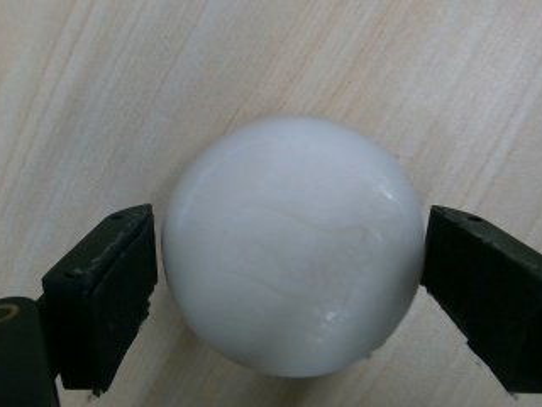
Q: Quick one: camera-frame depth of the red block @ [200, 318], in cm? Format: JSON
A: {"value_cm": null}
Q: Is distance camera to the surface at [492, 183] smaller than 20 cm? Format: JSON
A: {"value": true}
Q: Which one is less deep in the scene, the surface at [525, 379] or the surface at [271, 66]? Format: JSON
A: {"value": "surface at [525, 379]"}
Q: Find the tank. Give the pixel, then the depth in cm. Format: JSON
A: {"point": null, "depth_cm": null}
